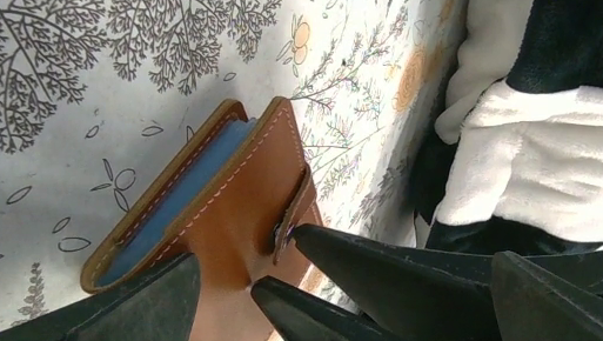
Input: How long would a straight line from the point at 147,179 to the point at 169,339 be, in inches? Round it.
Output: Approximately 2in.
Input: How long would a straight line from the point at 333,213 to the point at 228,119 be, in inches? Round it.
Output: Approximately 6in.
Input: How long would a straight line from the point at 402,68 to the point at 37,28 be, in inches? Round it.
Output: Approximately 9in.
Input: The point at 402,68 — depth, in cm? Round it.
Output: It's 30cm away.
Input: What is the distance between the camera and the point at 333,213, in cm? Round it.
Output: Approximately 30cm.
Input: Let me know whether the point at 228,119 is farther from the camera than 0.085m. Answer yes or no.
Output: yes
